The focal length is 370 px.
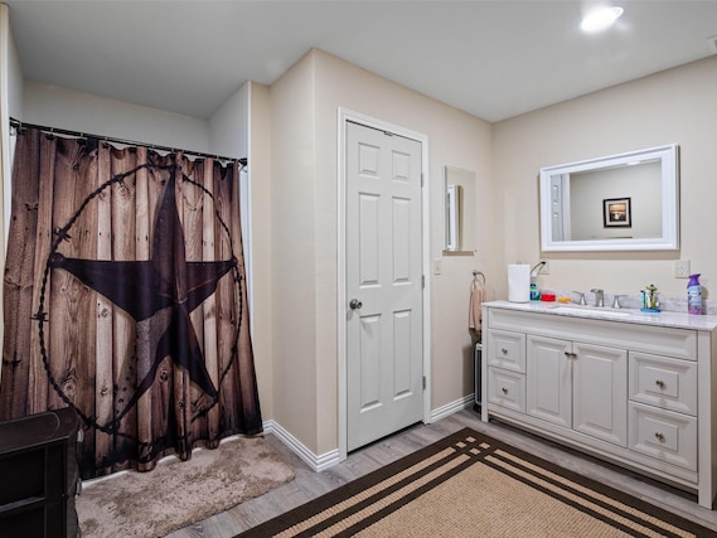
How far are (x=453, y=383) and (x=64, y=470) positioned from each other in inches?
97.6

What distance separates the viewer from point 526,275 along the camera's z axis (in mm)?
2871

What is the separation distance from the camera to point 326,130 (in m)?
2.18

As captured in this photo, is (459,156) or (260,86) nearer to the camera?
(260,86)

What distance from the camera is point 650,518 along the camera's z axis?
1.78 metres

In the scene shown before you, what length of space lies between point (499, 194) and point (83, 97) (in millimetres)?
3329

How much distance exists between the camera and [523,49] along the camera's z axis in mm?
2186

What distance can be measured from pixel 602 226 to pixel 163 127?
3407 mm

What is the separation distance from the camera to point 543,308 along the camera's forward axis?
260 centimetres

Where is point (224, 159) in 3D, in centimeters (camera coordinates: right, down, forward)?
(-92, -75, 252)

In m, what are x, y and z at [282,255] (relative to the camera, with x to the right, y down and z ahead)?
(-0.51, -0.09, 2.47)

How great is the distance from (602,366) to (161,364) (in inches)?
104

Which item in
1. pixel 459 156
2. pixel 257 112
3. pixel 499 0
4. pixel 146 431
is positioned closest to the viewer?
pixel 499 0

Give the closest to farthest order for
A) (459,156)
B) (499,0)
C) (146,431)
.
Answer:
(499,0) < (146,431) < (459,156)

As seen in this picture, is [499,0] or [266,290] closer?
[499,0]

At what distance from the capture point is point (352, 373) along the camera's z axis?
2.33 m

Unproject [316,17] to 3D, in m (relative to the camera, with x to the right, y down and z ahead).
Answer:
(-0.21, -1.27, 1.87)

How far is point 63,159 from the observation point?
1.96 m

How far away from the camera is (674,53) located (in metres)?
2.23

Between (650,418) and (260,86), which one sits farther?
(260,86)

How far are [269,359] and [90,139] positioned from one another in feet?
5.66

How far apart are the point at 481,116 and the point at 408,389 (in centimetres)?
232

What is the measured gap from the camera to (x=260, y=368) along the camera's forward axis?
260cm
